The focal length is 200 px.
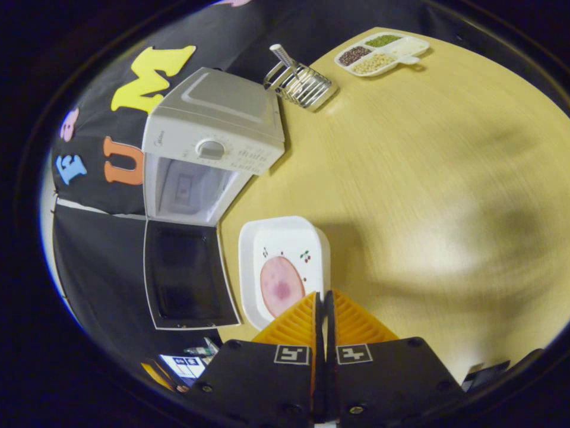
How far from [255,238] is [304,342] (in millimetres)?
199

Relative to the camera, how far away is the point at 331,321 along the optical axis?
0.312 feet

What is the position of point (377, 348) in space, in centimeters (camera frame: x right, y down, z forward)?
(3.7, 6.8, 5.5)

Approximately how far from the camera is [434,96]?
0.121 m

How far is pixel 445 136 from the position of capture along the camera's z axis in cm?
11.7

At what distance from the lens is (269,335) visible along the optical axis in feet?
0.280

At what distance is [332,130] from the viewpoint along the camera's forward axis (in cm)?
24.6

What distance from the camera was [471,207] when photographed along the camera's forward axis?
98 millimetres

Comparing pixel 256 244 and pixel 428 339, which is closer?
pixel 428 339

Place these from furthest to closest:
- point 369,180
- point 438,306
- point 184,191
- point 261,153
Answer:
1. point 184,191
2. point 261,153
3. point 369,180
4. point 438,306

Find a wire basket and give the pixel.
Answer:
(301, 83)

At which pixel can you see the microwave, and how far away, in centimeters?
(212, 131), 23.2 centimeters

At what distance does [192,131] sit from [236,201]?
286 mm

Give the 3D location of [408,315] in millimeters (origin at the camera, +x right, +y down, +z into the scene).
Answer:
(111, 110, 125)

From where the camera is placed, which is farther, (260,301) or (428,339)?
(260,301)

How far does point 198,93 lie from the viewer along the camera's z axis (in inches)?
9.52

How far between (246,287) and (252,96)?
41.6 cm

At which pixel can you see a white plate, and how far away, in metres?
(260, 239), 0.258 metres

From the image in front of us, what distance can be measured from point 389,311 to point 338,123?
277 mm

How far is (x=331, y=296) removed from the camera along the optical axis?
4.88 inches
